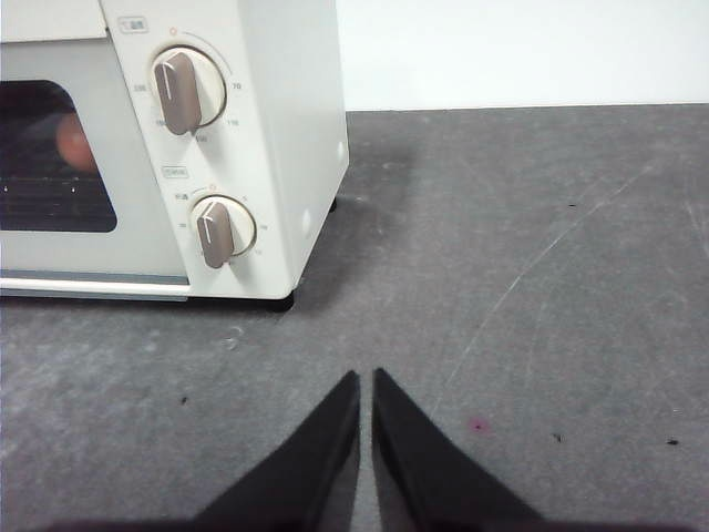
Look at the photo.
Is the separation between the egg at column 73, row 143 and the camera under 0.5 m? Yep
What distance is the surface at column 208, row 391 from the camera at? 0.277 m
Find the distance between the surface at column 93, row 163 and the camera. 0.268 m
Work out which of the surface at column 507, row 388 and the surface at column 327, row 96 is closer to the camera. The surface at column 507, row 388
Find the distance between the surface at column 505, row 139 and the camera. 0.564 m
